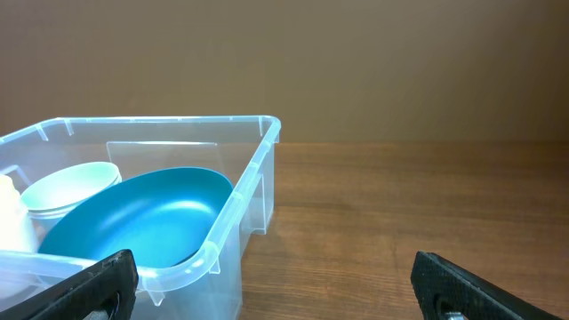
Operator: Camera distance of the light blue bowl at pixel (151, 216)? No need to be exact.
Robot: 38 centimetres
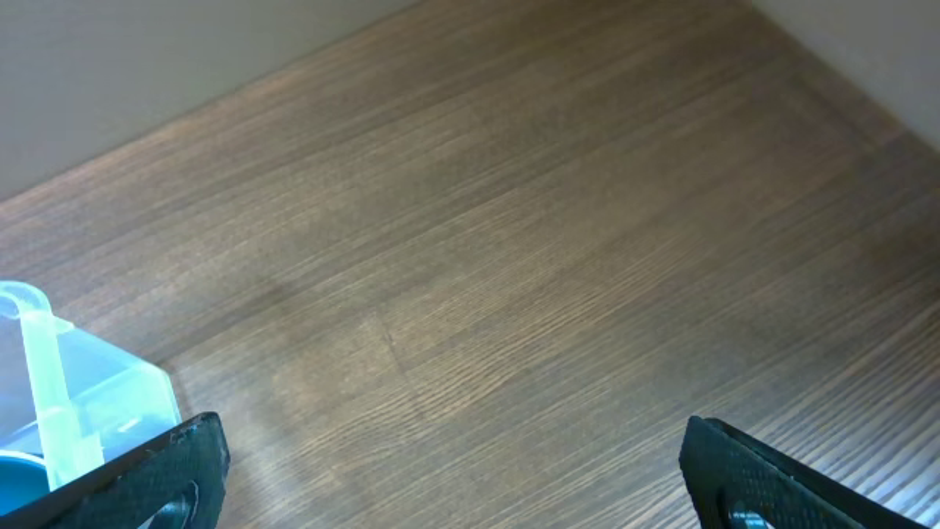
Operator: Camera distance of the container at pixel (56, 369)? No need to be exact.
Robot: 24 centimetres
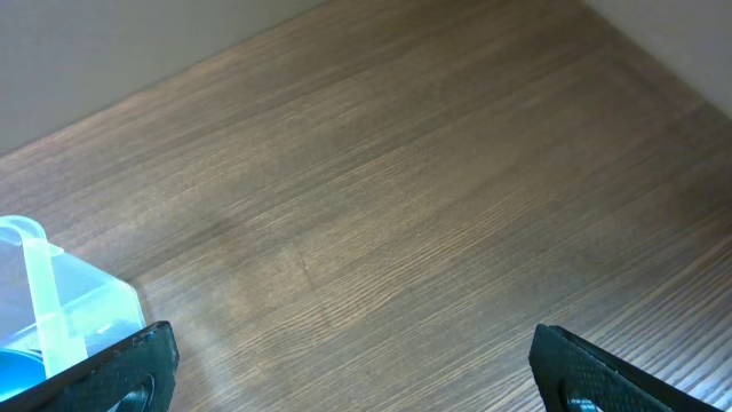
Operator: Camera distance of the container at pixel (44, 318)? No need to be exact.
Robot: 23 centimetres
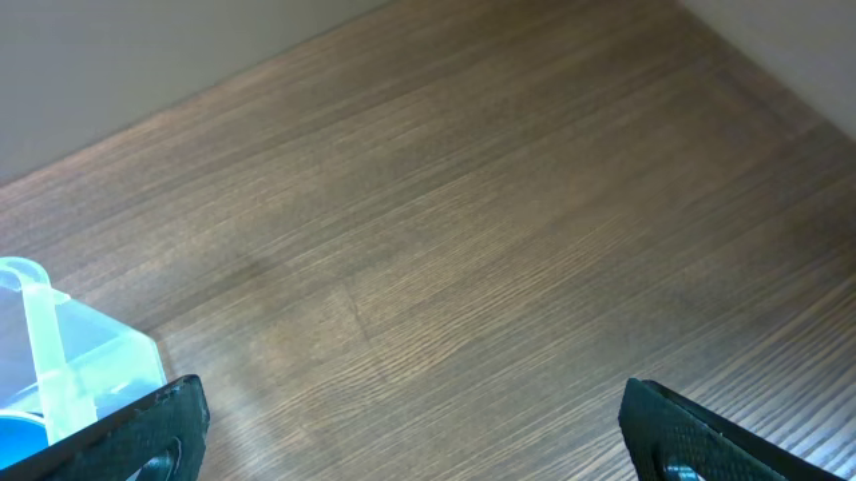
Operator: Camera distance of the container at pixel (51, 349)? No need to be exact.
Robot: 23 centimetres
